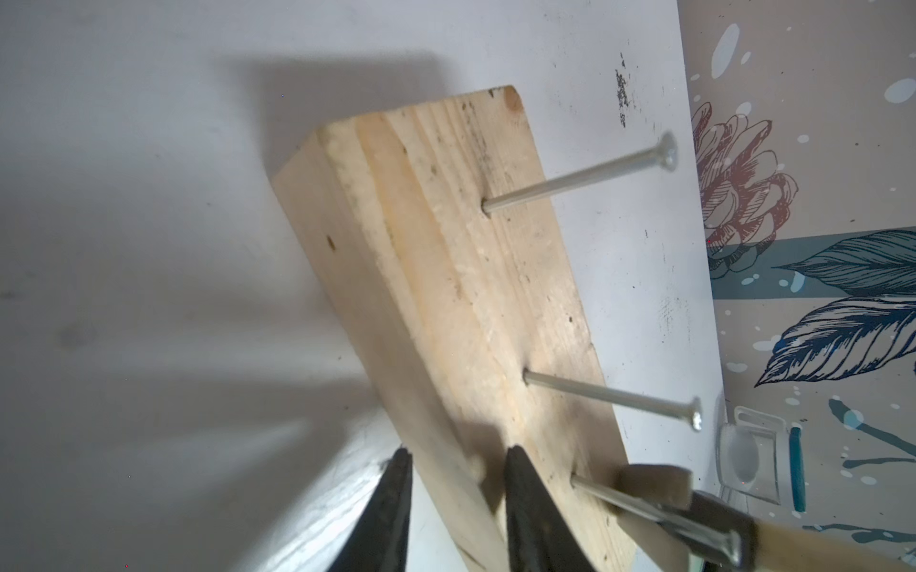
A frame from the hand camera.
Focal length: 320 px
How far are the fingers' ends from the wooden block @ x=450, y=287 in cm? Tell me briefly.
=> approx 5 centimeters
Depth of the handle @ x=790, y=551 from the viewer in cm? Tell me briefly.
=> Looks like 11 centimeters.
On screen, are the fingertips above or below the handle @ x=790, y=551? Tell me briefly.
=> In the camera image, the fingertips are above the handle @ x=790, y=551.
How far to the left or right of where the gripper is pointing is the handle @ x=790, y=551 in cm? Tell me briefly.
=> Approximately 11 centimeters to the right.
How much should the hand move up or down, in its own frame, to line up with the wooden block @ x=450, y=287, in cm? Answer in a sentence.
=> Go 5 centimeters up.
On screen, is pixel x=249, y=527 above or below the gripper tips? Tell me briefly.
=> Pixel x=249, y=527 appears below the gripper tips in the frame.
